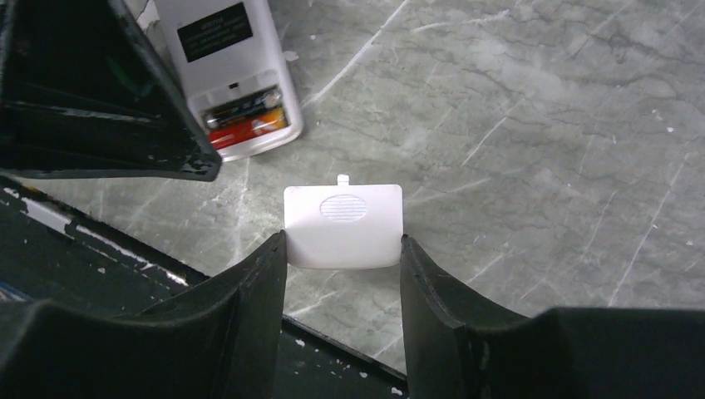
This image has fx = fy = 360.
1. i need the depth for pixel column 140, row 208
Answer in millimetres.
212 millimetres
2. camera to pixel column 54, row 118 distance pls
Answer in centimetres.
11.3 centimetres
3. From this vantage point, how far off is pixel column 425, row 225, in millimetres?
191 millimetres
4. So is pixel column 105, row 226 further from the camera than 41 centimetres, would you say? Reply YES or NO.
NO
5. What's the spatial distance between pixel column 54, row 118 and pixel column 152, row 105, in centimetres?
2.9 centimetres
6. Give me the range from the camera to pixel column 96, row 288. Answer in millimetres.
223 millimetres
